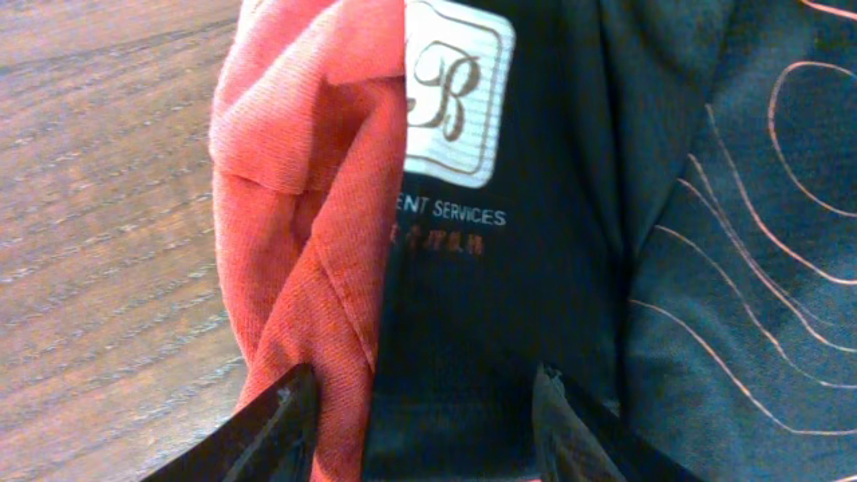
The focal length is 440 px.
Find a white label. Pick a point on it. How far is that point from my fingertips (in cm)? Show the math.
Where the fingertips would meet: at (423, 398), depth: about 9.5 cm
White label: at (459, 44), depth: about 8.6 cm
Forward = object depth - fingertip depth = 8.6 - 9.5 = -0.9 cm
Right of the fingertips: about 0.7 cm
Down from the fingertips: about -7.3 cm
Straight-line distance = sqrt(forward^2 + right^2 + down^2) = sqrt((-0.9)^2 + 0.7^2 + (-7.3)^2) = 7.4 cm
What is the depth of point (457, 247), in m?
0.09
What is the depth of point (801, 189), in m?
0.10
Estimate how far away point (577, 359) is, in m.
0.09
